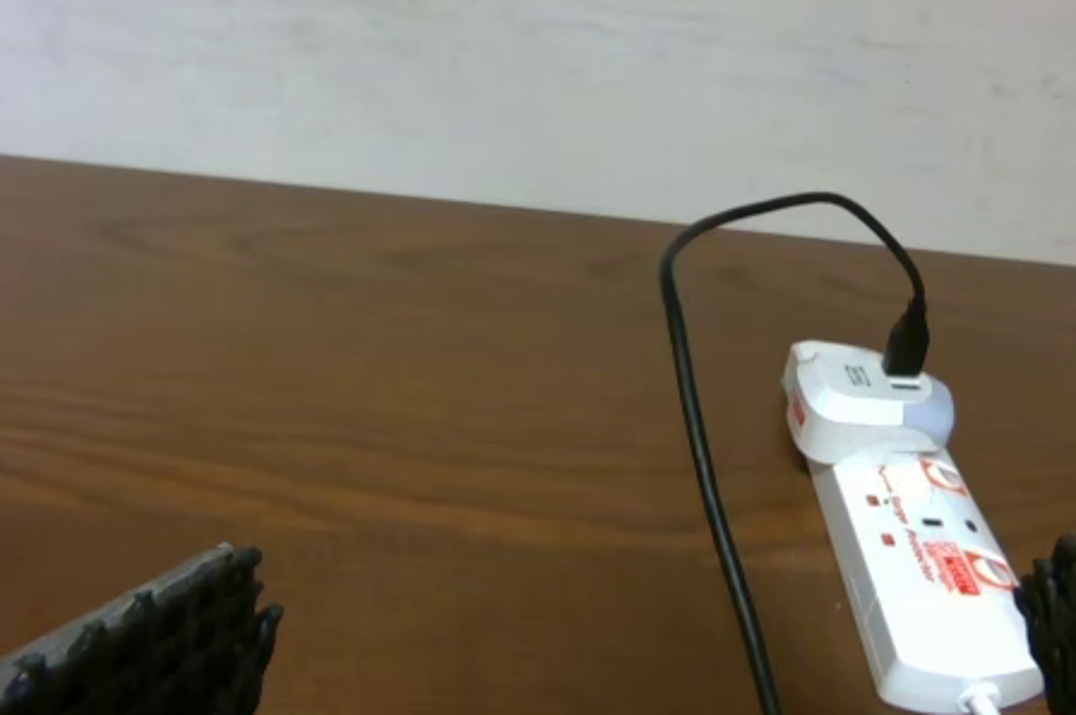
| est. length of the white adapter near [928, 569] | 6 in |
